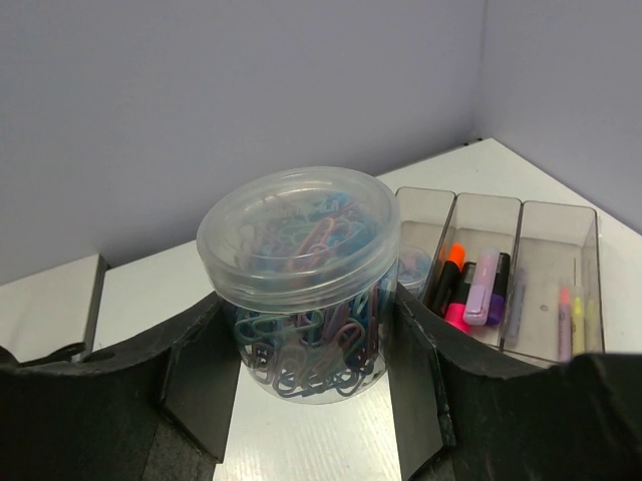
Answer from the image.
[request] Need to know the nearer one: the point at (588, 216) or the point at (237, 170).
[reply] point at (588, 216)
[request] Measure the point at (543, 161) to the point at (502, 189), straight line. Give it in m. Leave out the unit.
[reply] 0.084
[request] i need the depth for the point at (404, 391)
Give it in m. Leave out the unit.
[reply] 0.101
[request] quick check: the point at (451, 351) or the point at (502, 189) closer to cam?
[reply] point at (451, 351)
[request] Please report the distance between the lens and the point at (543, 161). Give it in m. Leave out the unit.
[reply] 0.608
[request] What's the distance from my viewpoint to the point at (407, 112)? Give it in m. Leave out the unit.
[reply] 0.684
